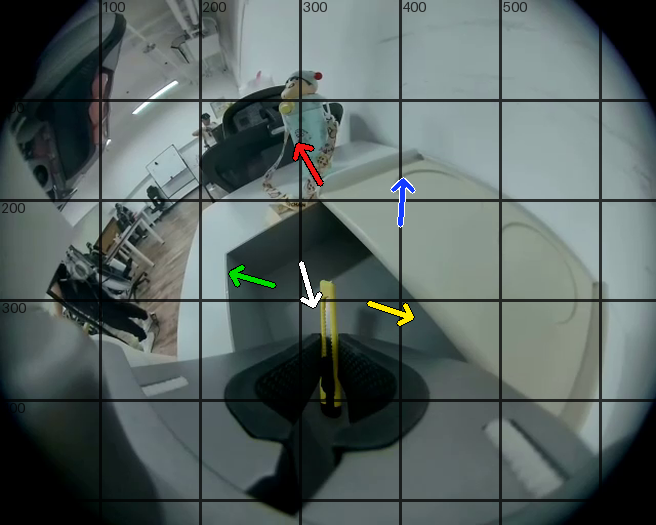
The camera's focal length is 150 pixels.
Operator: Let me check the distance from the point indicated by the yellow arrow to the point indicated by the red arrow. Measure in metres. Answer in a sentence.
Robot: The actual distance between the point indicated by the yellow arrow and the point indicated by the red arrow is close to 0.339 meters.
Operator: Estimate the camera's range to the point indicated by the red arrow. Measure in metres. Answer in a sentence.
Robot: Seen from the camera, the point indicated by the red arrow lies at a depth of 0.263 meters.
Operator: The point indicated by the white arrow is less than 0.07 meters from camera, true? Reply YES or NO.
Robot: NO
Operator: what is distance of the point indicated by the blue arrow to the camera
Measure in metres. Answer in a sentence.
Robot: The z-distance from the camera to the point indicated by the blue arrow is 0.130 meters.
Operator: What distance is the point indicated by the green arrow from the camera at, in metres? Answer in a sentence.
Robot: Along the camera's viewing axis, the point indicated by the green arrow is 0.124 meters out.
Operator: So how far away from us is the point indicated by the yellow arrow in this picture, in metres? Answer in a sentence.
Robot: Looking through the camera, the point indicated by the yellow arrow is about 0.120 meters away.
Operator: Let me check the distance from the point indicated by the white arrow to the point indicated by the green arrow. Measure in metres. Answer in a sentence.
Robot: A straight line from the point indicated by the white arrow to the point indicated by the green arrow would be 0.081 meters long.
